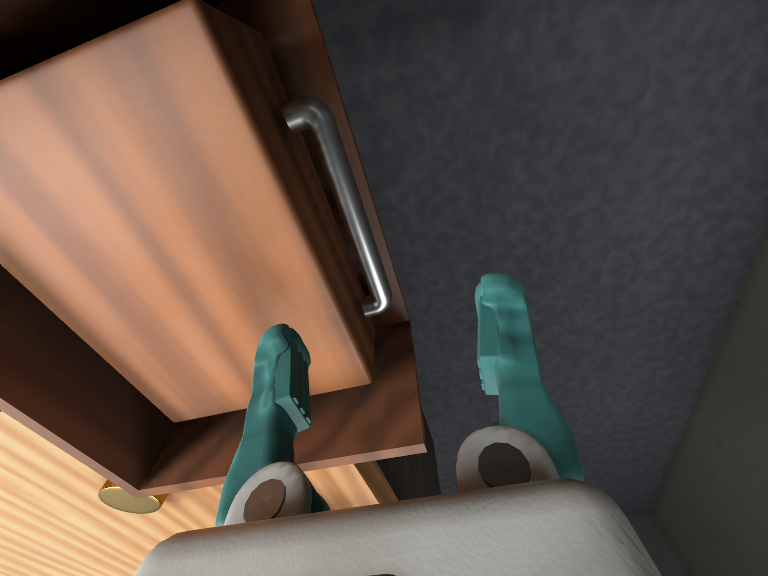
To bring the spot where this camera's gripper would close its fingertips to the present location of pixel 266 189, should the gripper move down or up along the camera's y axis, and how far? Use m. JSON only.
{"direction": "up", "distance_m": 0.050}

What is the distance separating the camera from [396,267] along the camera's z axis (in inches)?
43.48

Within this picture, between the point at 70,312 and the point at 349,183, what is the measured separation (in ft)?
0.474

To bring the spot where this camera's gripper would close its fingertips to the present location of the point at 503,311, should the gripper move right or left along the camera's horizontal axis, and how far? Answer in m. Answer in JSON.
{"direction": "right", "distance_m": 0.037}

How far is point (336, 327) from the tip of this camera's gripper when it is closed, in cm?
3.4

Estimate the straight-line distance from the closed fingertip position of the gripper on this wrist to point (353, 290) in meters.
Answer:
0.056

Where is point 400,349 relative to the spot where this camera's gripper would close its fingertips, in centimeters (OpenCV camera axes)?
(1.0, 3.0, 8.9)

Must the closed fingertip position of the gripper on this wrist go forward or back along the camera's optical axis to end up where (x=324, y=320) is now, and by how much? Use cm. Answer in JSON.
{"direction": "forward", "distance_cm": 2.1}

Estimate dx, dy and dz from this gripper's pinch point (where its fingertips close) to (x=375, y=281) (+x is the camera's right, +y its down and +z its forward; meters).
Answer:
(-0.006, -0.017, 0.035)

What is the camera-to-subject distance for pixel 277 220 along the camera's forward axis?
117 mm

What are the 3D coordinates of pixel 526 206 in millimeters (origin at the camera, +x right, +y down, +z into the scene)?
(470, -269, 984)

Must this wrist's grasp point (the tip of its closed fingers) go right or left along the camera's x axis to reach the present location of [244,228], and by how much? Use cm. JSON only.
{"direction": "left", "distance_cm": 5.7}

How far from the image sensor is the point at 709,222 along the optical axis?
1.014m

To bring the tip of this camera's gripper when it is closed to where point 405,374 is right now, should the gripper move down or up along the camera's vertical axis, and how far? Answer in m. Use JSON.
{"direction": "down", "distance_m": 0.042}

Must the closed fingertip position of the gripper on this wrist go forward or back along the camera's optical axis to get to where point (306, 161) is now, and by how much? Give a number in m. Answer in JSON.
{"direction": "forward", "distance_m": 0.023}

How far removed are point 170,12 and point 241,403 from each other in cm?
17.4

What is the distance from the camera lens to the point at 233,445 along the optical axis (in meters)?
0.184

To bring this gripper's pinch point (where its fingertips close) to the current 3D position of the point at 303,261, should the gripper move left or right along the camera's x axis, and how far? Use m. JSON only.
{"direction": "left", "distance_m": 0.035}

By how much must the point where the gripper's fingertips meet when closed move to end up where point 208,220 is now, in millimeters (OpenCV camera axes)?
(-70, -40, -6)

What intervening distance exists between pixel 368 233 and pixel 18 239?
143 millimetres
